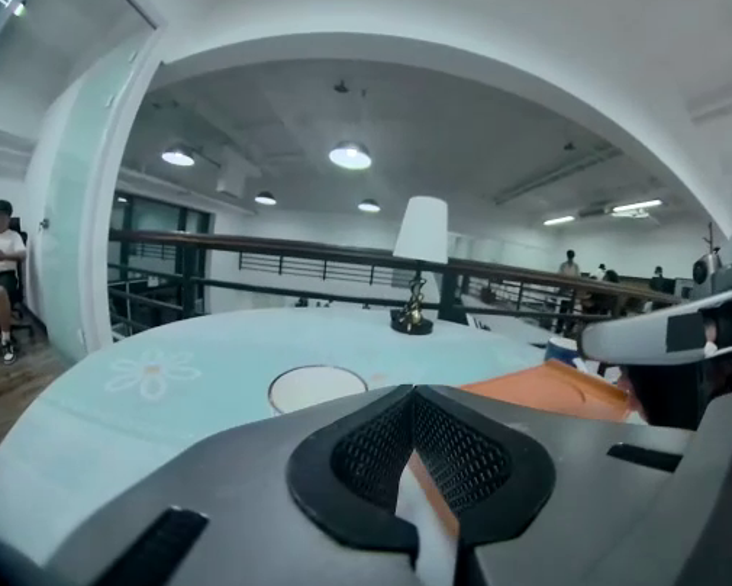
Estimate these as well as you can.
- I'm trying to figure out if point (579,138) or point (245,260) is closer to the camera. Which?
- point (579,138)
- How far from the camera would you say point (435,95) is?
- 208 centimetres
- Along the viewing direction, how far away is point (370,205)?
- 496 centimetres
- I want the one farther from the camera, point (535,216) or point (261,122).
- point (535,216)
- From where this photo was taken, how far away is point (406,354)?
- 45 centimetres
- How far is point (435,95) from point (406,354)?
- 320 centimetres
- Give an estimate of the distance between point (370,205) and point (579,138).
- 433 centimetres
